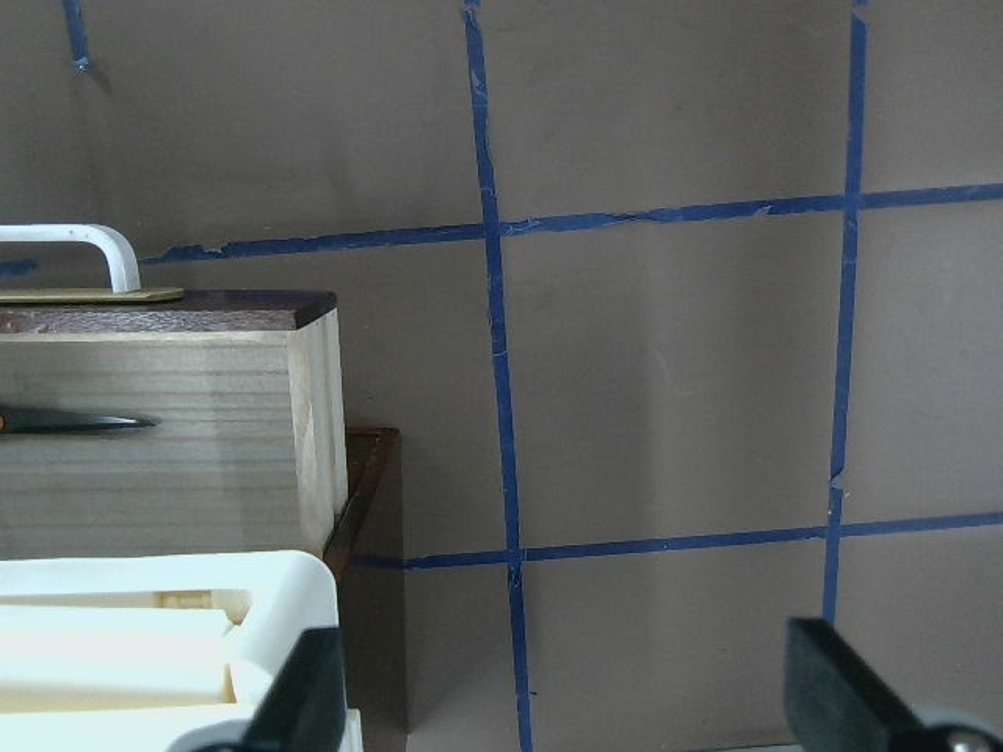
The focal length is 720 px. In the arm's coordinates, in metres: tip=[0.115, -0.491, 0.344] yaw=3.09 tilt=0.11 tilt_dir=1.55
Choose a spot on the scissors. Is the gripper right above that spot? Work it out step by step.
Scissors: pixel (16, 419)
Where the gripper would land: (520, 357)
Gap right in the picture: about -0.266 m
Gap up in the picture: about -0.004 m
Picture right, in the arm's axes = (cos(yaw), sin(yaw)) = (cos(3.09), sin(3.09)) = (-0.999, 0.052)
Picture up, in the arm's axes = (-sin(yaw), cos(yaw)) = (-0.052, -0.999)
Move = gap right * picture right + gap up * picture up = -0.266 * (-0.999, 0.052) + (-0.004) * (-0.052, -0.999) = (0.266, -0.010) m
Goal = tip + move = (0.115, -0.491) + (0.266, -0.010) = (0.381, -0.501) m
Length of the move = sqrt(0.266^2 + (-0.010)^2) = 0.266 m
Lined up (within 0.02 m)? 0.266 >= 0.02, so no
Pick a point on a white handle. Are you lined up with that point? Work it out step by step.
White handle: pixel (113, 243)
Where the gripper would land: (520, 357)
Gap right in the picture: about -0.185 m
Gap up in the picture: about 0.086 m
Picture right, in the arm's axes = (cos(yaw), sin(yaw)) = (cos(3.09), sin(3.09)) = (-0.999, 0.052)
Picture up, in the arm's axes = (-sin(yaw), cos(yaw)) = (-0.052, -0.999)
Move = gap right * picture right + gap up * picture up = -0.185 * (-0.999, 0.052) + 0.086 * (-0.052, -0.999) = (0.180, -0.096) m
Goal = tip + move = (0.115, -0.491) + (0.180, -0.096) = (0.295, -0.587) m
Length of the move = sqrt(0.180^2 + (-0.096)^2) = 0.204 m
Lined up (within 0.02 m)? 0.204 >= 0.02, so no
